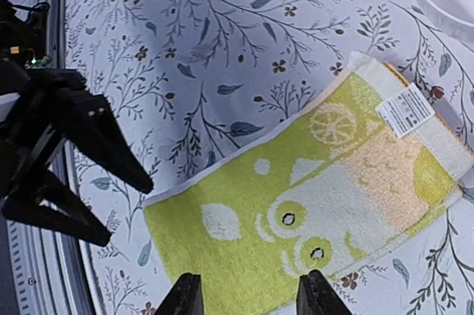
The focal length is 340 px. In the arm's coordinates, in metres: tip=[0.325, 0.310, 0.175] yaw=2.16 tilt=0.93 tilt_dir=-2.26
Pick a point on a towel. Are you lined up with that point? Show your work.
Towel: pixel (327, 193)
Spot straight below the gripper: (331, 265)
Gap right in the picture ≈ 0.004 m
Gap up in the picture ≈ 0.054 m
Picture right, in the arm's axes = (cos(yaw), sin(yaw)) = (cos(2.16), sin(2.16)) = (-0.556, 0.831)
Picture up, in the arm's axes = (-sin(yaw), cos(yaw)) = (-0.831, -0.556)
Move = gap right * picture right + gap up * picture up = 0.004 * (-0.556, 0.831) + 0.054 * (-0.831, -0.556) = (-0.047, -0.027) m
New position = tip + move = (0.325, 0.310) + (-0.047, -0.027) = (0.278, 0.283) m
Distance to move = sqrt((-0.047)^2 + (-0.027)^2) = 0.054 m
Lined up (within 0.02 m)? 0.054 >= 0.02, so no
